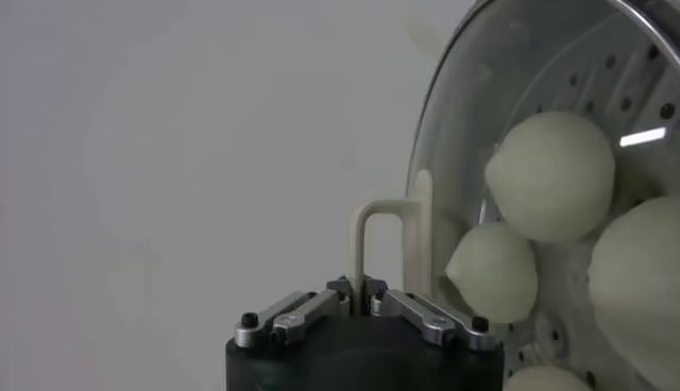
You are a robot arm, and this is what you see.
Question: Estimate the real-world distance between the point at 235,184 and the point at 210,267.
(1) 11.9 centimeters
(2) 19.5 centimeters
Answer: 1

Question: Which of the two, the point at 334,33 or the point at 571,312, is further from the camera?
(1) the point at 571,312
(2) the point at 334,33
Answer: 2

Question: How far into the scene is the point at 235,184, counting from the camera?
(1) 49.6 centimeters
(2) 80.5 centimeters
(3) 130.7 centimeters
Answer: 1

Question: What depth does the camera see the point at 26,302 at?
(1) 78.2 centimeters
(2) 45.6 centimeters
(3) 26.6 centimeters
(4) 15.5 centimeters
Answer: 2

Question: What's the straight distance from the point at 26,302 over to the point at 113,244?
(1) 7.6 centimeters
(2) 36.4 centimeters
(3) 12.8 centimeters
(4) 21.6 centimeters
Answer: 3

Question: Estimate how far from the lens the point at 113,244 is.
(1) 47.3 centimeters
(2) 129.0 centimeters
(3) 78.1 centimeters
(4) 28.7 centimeters
Answer: 1

Question: What's the z-distance of the point at 133,371 from the camera?
(1) 45.7 centimeters
(2) 188.5 centimeters
(3) 92.8 centimeters
Answer: 1

